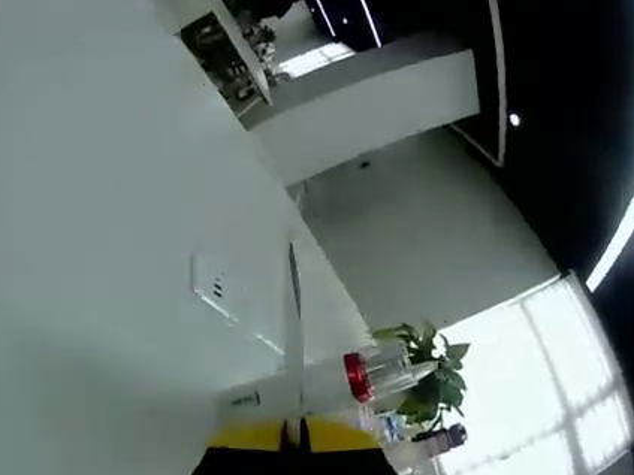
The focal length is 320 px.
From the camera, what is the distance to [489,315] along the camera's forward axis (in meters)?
2.252

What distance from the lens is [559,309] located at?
2.040m

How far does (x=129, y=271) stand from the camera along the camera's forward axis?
0.199 metres

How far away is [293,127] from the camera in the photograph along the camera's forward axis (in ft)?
8.141

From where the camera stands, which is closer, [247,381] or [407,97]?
[247,381]

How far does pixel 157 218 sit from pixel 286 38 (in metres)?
6.240

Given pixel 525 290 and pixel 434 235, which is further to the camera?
pixel 434 235

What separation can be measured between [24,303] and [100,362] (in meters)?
0.058

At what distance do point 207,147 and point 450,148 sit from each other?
3462 mm

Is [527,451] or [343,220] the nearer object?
[527,451]

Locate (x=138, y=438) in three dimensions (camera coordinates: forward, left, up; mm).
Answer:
(135, 103, -116)

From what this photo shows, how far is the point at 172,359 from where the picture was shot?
7.90 inches

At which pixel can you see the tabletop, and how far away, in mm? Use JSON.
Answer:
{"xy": [23, 265], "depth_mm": 112}

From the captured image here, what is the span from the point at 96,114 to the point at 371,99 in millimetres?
2500

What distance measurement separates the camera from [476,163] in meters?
3.104

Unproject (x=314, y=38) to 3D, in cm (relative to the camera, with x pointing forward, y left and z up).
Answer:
(531.7, -3.7, 393.3)

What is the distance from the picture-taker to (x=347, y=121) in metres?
2.517

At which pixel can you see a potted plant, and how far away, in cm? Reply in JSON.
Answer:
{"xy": [432, 380], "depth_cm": 86.6}

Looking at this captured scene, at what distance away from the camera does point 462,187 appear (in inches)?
117.51
